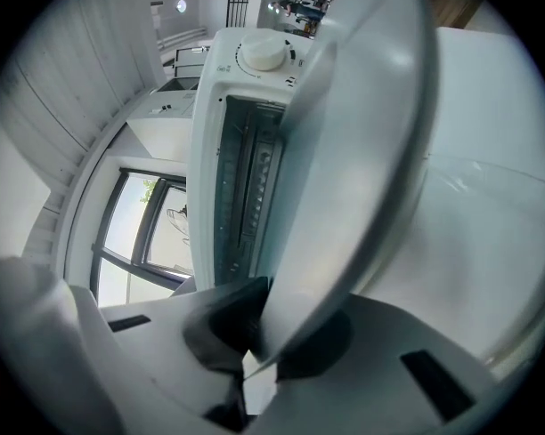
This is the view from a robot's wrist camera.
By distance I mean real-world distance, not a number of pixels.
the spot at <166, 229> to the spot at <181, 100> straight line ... 42.6 inches.
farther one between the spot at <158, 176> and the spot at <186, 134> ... The spot at <158, 176>.
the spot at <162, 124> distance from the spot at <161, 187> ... 29.2 inches.
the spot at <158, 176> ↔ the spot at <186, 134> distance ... 30.9 inches.
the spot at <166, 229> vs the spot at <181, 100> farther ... The spot at <166, 229>.
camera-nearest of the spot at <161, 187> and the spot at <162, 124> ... The spot at <162, 124>.
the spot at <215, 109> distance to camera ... 4.1 inches.
